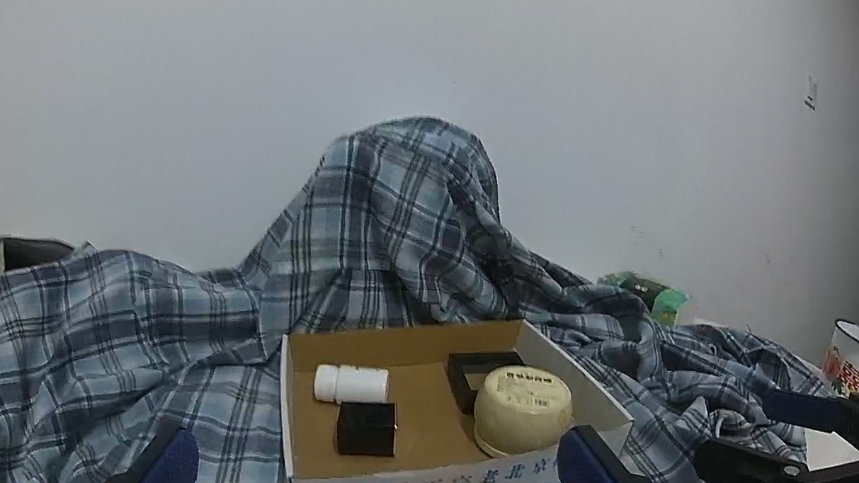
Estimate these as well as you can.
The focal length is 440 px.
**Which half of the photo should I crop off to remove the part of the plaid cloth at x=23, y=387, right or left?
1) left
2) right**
1

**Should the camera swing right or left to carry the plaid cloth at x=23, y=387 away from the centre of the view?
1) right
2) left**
1

